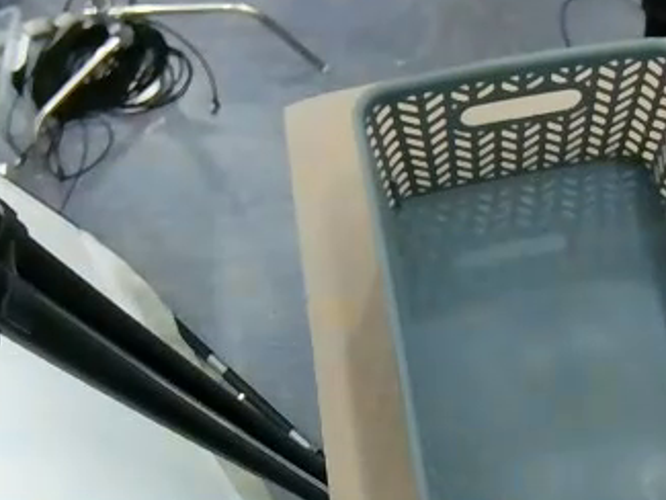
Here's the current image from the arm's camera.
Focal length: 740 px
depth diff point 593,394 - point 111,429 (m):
-0.45
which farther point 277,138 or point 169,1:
point 169,1
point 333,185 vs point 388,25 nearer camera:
point 333,185
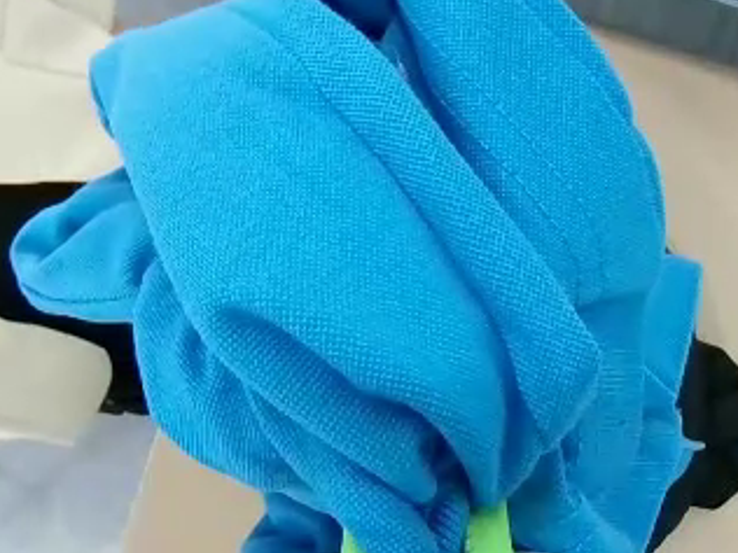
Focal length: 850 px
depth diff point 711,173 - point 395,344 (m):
0.50
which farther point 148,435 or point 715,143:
point 148,435
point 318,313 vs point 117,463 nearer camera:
point 318,313
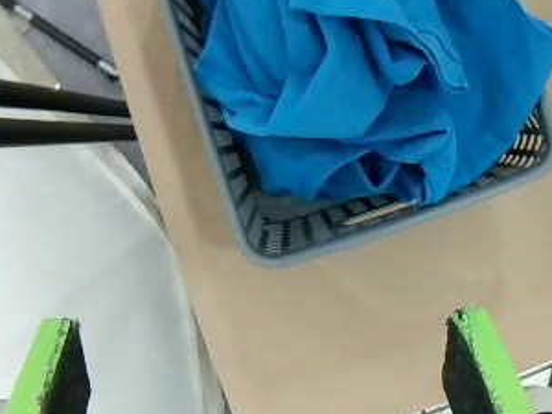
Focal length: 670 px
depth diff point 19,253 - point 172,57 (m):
0.30
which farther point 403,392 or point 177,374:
point 177,374
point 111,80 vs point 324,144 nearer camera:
point 324,144
